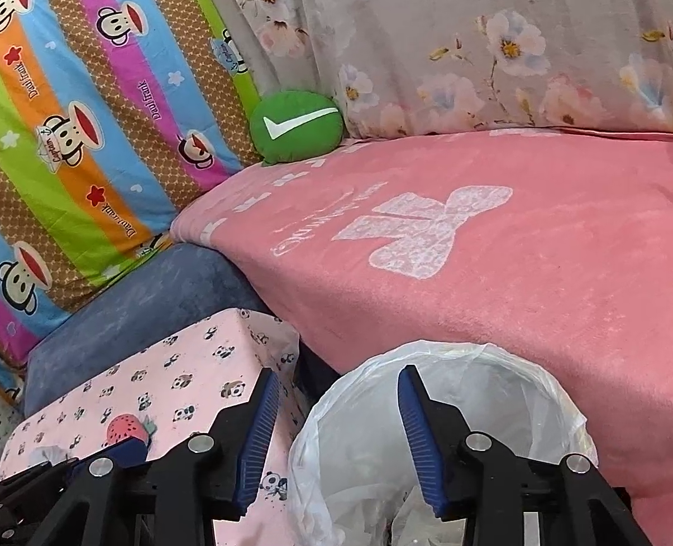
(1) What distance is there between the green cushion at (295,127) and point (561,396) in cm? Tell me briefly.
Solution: About 121.6 cm.
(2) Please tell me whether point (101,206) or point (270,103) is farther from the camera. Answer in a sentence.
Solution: Point (270,103) sits farther back.
